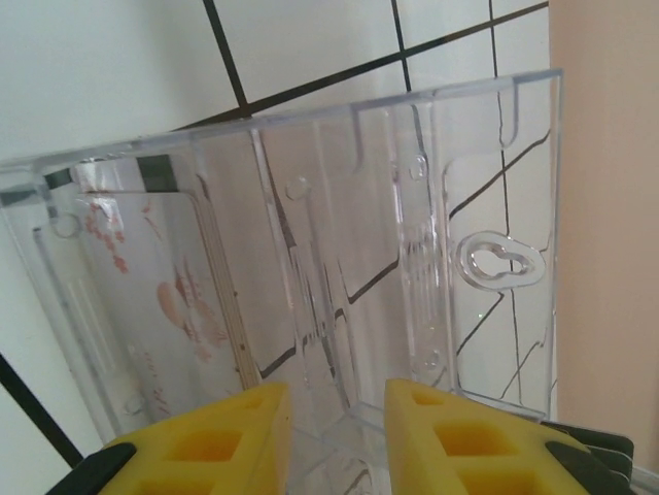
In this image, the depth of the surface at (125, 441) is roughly 6 cm.
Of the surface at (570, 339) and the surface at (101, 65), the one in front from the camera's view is the surface at (101, 65).
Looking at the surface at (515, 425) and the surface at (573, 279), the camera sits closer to the surface at (515, 425).
